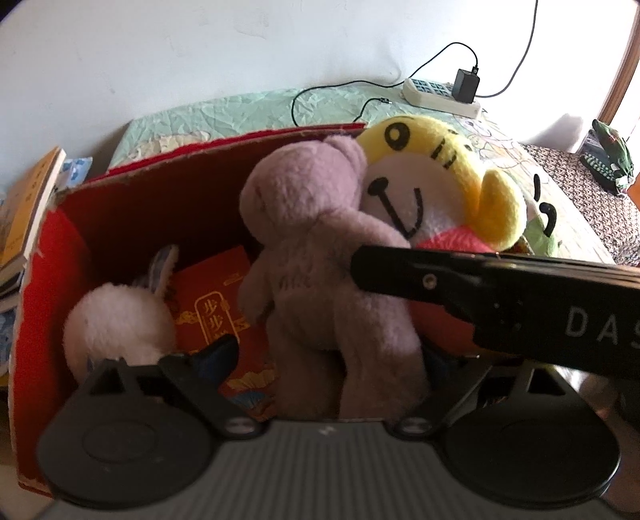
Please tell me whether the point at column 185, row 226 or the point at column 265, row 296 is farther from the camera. the point at column 185, row 226
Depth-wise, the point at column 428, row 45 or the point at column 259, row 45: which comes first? the point at column 259, row 45
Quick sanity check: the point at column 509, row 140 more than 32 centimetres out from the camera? yes
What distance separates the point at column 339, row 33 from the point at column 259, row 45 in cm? 16.1 centimetres
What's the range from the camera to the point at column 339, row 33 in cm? 46.1 centimetres
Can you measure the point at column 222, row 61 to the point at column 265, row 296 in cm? 52.8 centimetres
